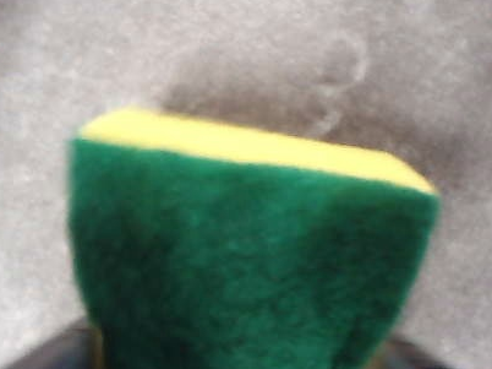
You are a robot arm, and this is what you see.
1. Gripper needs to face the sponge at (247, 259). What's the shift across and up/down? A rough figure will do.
Slide 0.00 m to the right and 0.03 m up.
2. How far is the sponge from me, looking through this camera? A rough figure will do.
Estimated at 0.10 m.
